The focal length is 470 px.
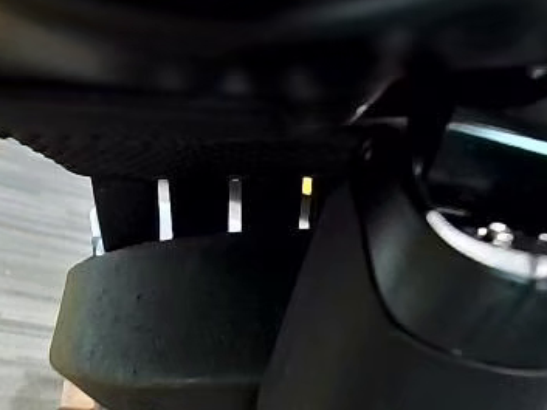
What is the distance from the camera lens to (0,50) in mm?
56

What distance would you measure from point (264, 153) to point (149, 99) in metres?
0.024

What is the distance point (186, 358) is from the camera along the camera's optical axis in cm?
8.0

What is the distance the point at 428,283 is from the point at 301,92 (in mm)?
27

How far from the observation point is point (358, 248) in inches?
2.44

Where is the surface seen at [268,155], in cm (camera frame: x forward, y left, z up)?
(7.9, 0.1, 0.8)

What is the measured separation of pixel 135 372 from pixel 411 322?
51mm

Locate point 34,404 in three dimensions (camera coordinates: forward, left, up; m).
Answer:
(0.770, 0.426, -0.355)

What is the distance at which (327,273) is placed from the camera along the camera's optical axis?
66 millimetres

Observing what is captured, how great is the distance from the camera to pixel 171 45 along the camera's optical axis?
55 millimetres

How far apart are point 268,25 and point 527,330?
1.76 inches

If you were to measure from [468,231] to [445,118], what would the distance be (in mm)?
15

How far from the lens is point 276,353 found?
7.3cm

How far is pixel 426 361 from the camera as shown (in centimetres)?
5.7

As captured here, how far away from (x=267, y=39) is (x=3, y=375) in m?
0.961

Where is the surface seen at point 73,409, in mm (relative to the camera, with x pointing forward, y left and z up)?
(560, 258, -263)

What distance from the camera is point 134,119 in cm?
6.3

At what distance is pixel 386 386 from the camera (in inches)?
2.37
